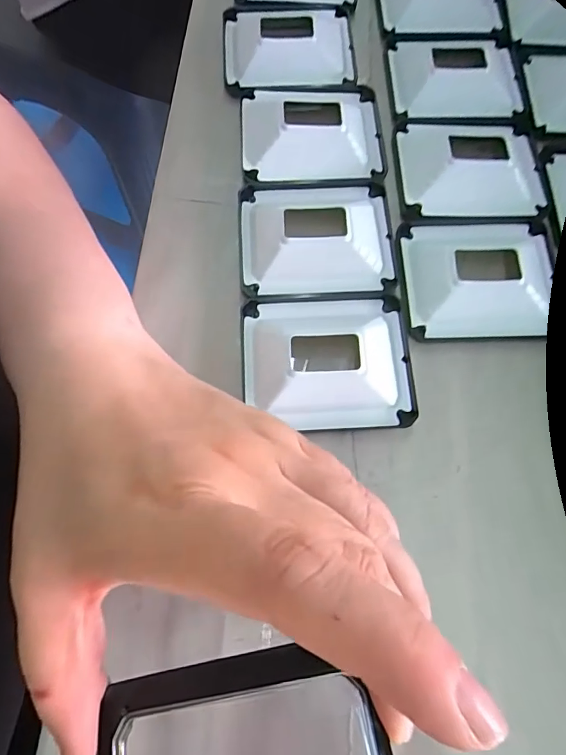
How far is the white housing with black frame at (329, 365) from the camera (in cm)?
21.3
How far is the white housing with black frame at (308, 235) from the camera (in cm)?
23.4
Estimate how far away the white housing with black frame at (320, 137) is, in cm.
25.7
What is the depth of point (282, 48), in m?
0.276
